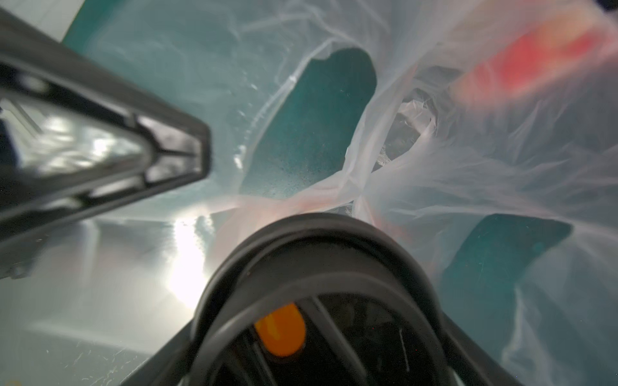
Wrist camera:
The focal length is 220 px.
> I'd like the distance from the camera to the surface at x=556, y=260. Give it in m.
Maybe 0.264 meters.
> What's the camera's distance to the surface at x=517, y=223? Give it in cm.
The surface at x=517, y=223 sits about 27.0 centimeters away.
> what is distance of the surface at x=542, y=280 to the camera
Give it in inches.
About 10.5 inches from the camera.
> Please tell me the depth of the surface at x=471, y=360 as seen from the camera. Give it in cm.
About 6.0 centimeters from the camera.
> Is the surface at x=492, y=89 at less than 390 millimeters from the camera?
yes
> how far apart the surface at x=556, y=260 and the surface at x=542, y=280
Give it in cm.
Looks like 2.9 centimeters.
